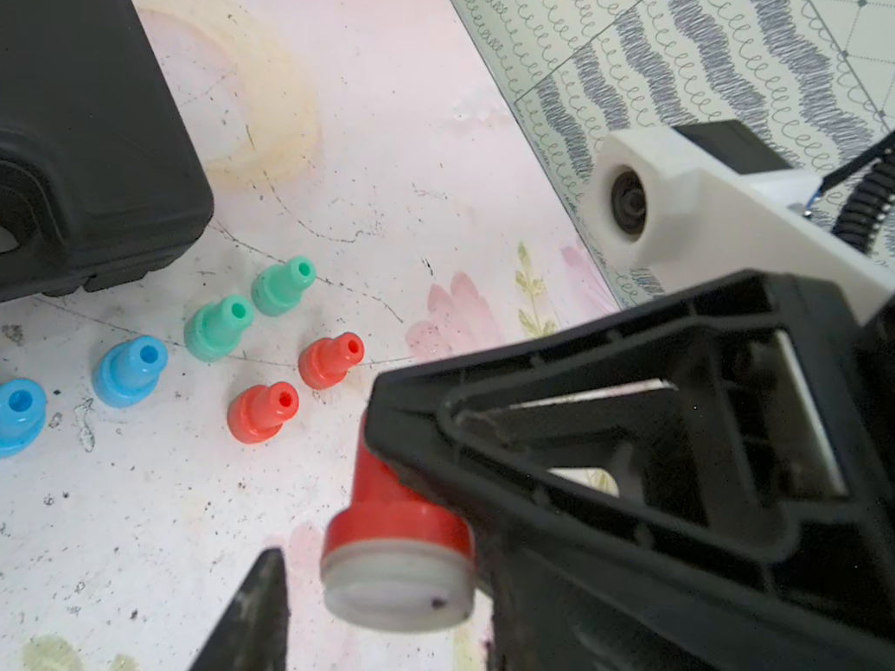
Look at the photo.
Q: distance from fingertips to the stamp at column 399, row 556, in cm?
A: 0.5 centimeters
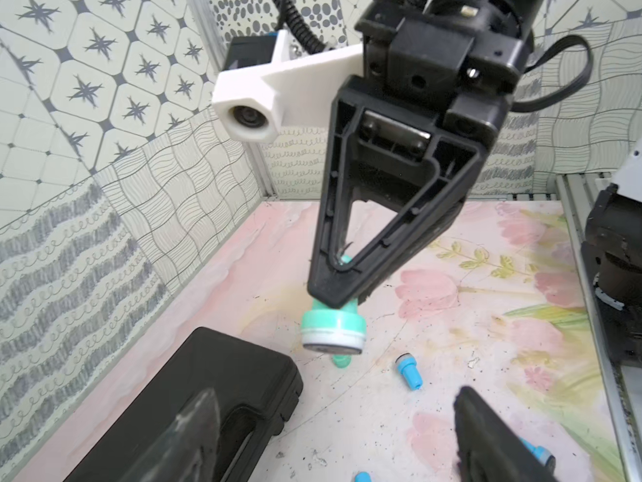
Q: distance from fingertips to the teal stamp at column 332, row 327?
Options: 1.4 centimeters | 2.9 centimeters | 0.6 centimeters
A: 2.9 centimeters
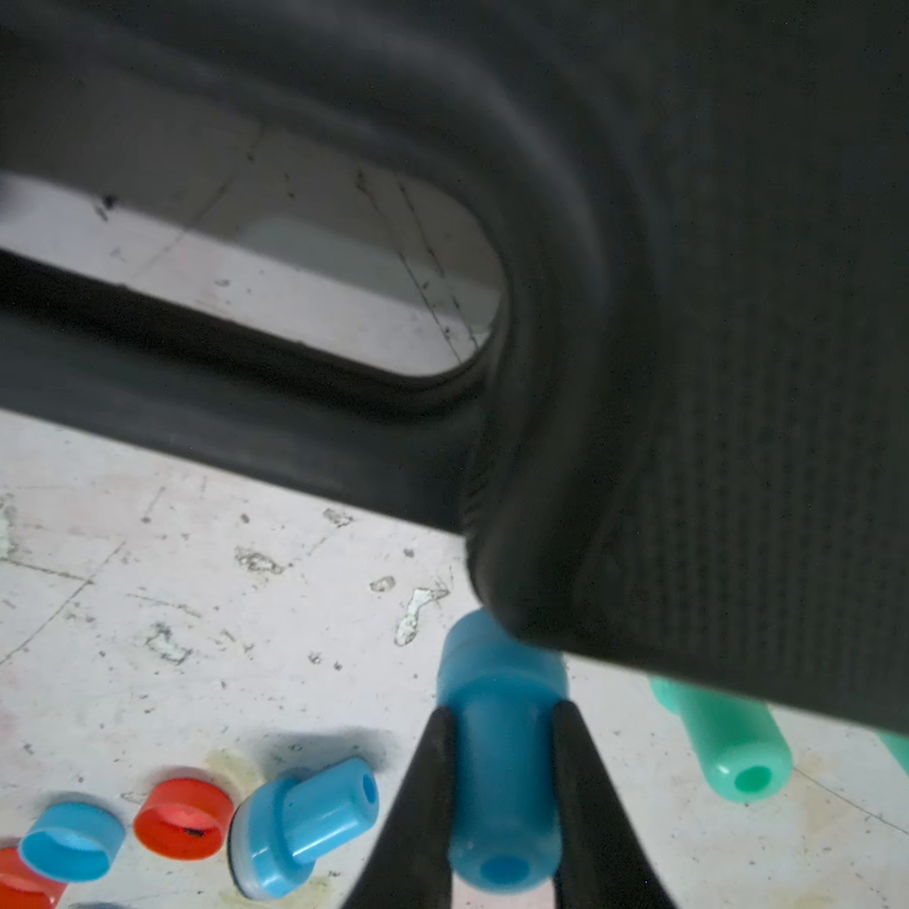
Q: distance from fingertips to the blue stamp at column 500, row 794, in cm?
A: 1.8 centimeters
